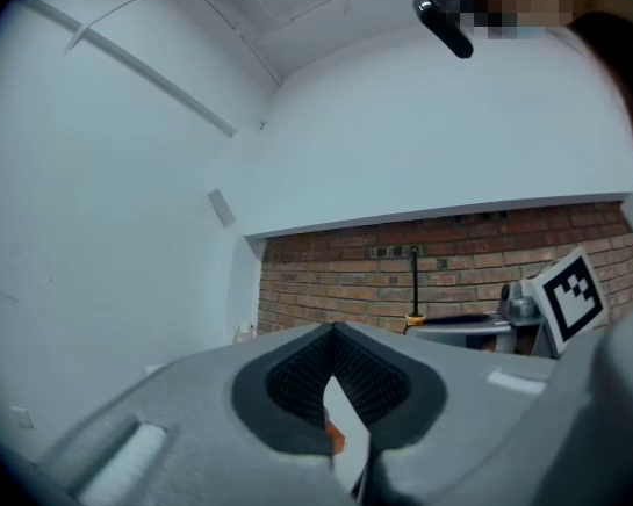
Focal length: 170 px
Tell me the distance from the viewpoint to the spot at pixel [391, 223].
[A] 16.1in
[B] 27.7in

[B]

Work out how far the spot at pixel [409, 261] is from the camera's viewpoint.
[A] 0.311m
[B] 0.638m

[B]

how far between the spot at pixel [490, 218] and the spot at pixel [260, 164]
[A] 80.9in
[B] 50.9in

[B]

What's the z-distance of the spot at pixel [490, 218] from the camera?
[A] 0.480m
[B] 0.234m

[A]

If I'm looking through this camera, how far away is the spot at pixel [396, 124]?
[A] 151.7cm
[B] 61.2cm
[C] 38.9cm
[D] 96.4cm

[B]

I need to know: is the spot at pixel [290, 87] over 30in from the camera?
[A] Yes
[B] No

[A]

